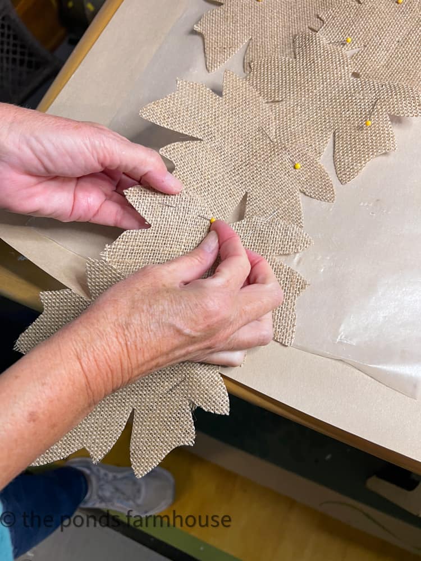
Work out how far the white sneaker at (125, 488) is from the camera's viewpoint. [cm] The white sneaker at (125, 488) sits about 119.5 centimeters away.
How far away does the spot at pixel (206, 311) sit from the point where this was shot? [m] It's 0.652 meters away.
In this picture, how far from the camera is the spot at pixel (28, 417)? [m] That's 0.601 meters.
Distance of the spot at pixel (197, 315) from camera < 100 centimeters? yes
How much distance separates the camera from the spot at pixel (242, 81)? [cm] 78.2 centimeters or so.
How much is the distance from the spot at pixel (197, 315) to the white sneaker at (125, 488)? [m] I get 0.637 meters.
